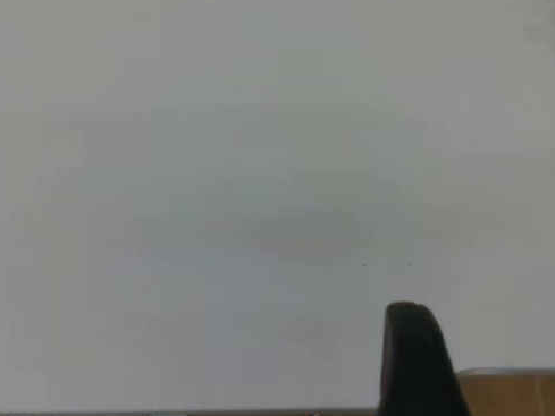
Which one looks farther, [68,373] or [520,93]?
[520,93]

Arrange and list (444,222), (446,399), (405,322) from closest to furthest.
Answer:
(446,399), (405,322), (444,222)

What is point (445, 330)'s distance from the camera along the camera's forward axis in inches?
18.90

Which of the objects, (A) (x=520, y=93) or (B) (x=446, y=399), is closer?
(B) (x=446, y=399)

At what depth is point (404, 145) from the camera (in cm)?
54.3

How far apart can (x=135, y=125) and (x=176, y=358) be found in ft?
0.63

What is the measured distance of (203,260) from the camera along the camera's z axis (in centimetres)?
50.8

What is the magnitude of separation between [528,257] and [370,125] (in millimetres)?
156

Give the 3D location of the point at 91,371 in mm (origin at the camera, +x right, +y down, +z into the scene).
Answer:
(-125, 110, 476)

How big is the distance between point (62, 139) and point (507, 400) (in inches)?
41.99

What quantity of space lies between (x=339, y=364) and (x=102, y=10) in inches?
14.42

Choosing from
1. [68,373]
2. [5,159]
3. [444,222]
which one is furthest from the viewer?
[5,159]

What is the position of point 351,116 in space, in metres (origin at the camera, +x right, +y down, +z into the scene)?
(0.059, -0.074, 0.557)

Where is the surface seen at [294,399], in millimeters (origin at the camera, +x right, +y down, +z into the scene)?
(11, 127, 464)

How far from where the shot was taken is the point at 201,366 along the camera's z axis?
1.559 feet

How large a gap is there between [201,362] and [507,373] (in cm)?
20.5

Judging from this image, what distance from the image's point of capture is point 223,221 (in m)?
0.52

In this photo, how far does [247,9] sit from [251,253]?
9.00 inches

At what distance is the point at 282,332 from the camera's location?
1.585ft

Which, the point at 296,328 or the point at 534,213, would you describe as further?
the point at 534,213

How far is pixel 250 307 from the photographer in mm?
491

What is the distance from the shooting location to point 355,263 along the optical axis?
50.3 centimetres

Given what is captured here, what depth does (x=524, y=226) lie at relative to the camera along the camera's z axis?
0.51 metres
